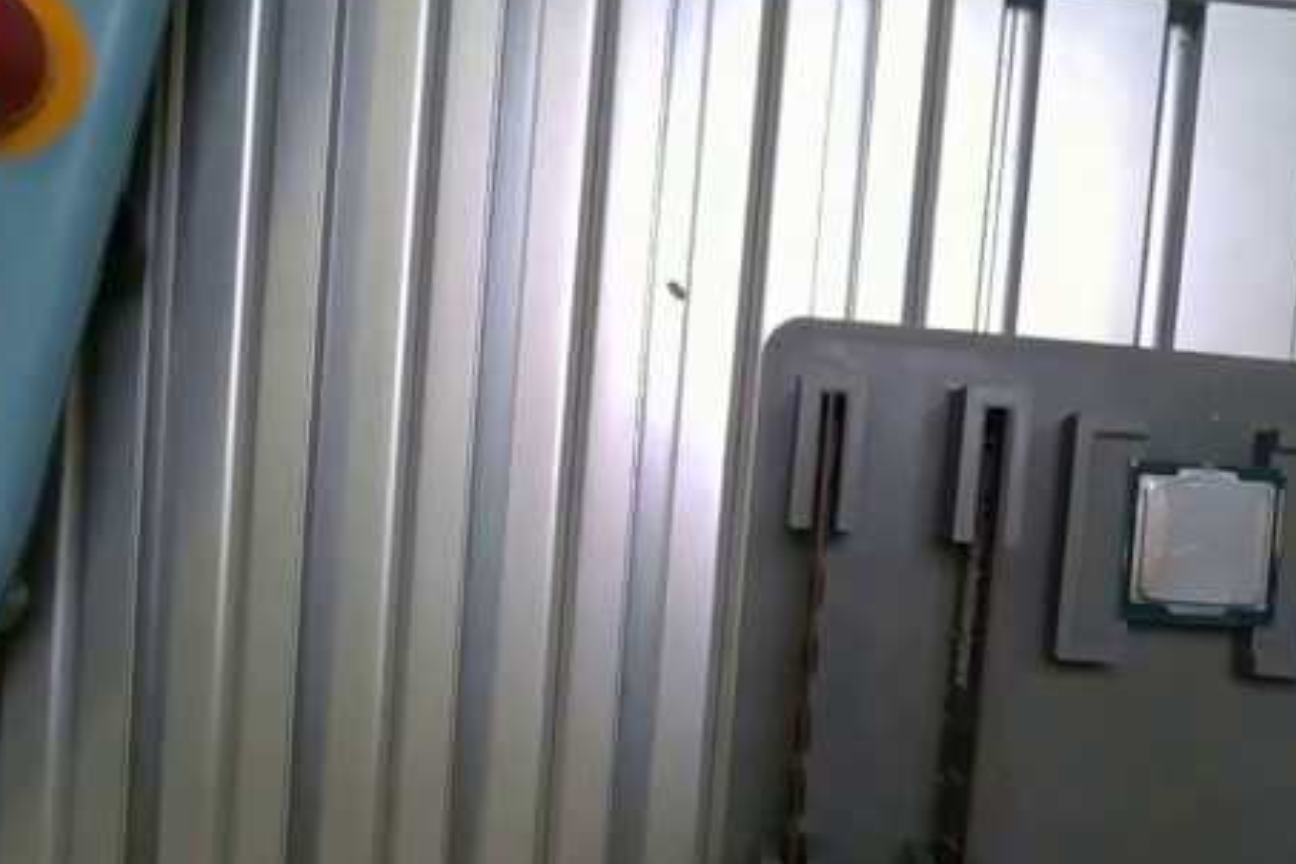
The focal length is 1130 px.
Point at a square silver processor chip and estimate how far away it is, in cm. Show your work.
Position in the image: (1205, 522)
Endpoints: (1198, 619), (1210, 470)
Size in the image = sqrt((1210 - 1198)^2 + (619 - 470)^2) = 149 px
Physical size ≈ 3.4 cm
Distance from the camera = focal length * physical size / size in the image = 1130 * 3.4 / 149 = 25.8 cm
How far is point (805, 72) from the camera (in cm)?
27.1
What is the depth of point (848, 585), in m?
0.271
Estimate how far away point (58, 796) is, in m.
0.278
